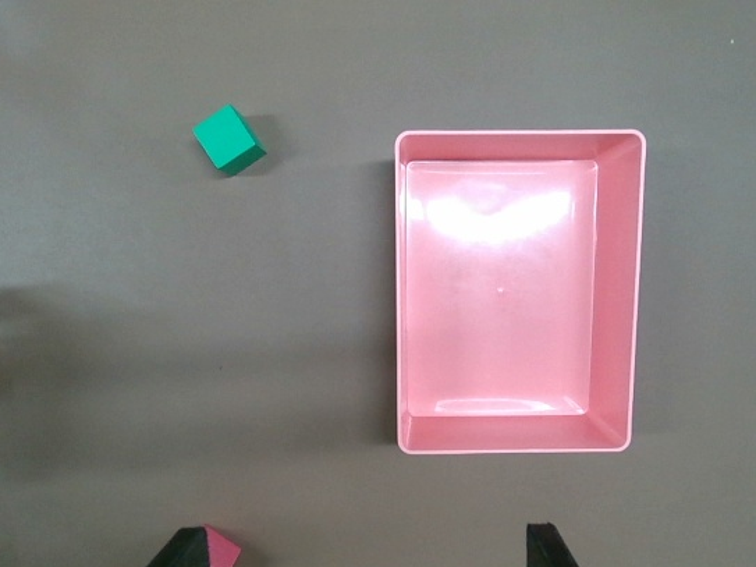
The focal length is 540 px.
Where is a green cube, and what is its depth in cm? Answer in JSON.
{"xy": [226, 138], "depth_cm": 56.0}
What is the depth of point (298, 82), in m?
0.596
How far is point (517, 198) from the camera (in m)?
0.615
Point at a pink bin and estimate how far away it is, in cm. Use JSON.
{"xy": [520, 223], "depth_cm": 62.0}
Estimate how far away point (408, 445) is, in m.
0.574
